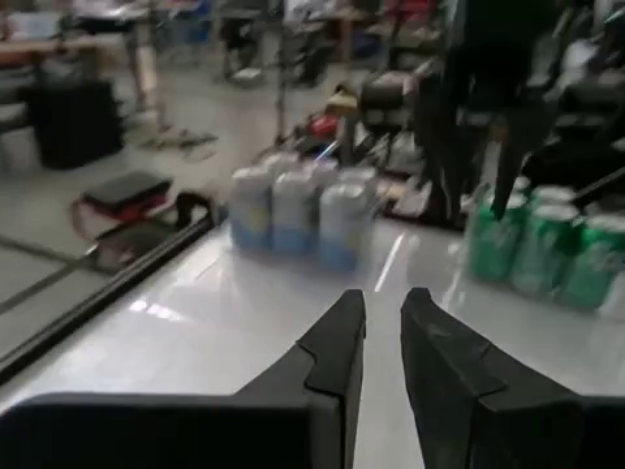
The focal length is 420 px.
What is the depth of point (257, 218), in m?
0.633
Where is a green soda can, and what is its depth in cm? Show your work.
Pixel: (550, 239)
Edges: (533, 295), (559, 205)
Size in pixels = √((559 - 533)² + (295 - 205)²) = 94 px
True size ≈ 13.2 cm
Depth = focal length × true size / size in pixels = 420 × 13.2 / 94 = 59.0 cm
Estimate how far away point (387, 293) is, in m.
0.594
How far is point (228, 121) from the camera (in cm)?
441.6
